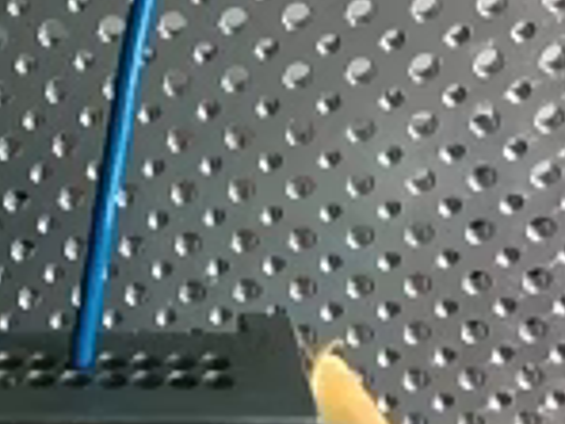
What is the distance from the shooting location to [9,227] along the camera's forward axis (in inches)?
15.93

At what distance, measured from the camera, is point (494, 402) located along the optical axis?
0.447 meters

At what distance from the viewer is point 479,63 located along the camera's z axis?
0.392 m

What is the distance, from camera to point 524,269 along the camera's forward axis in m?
0.421

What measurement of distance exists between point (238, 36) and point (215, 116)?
29 millimetres

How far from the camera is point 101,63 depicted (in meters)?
0.381

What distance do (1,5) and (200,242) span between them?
10.9 centimetres

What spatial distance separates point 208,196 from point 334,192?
0.043m

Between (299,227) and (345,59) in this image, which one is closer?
(345,59)

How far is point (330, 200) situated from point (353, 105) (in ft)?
0.116

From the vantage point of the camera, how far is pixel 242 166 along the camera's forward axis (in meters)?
0.399

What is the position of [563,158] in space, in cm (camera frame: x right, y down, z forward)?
(9.2, -1.8, 40.4)

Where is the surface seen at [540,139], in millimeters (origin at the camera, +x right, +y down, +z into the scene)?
(84, -24, 400)

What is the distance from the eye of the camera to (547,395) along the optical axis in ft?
1.458

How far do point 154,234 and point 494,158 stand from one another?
11.8 cm

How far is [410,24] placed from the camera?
0.381 meters

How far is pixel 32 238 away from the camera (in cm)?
40.7

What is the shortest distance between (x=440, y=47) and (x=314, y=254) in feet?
0.274

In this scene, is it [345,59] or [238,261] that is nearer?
[345,59]

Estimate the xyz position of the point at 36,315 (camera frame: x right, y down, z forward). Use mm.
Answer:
(-91, 39, 421)
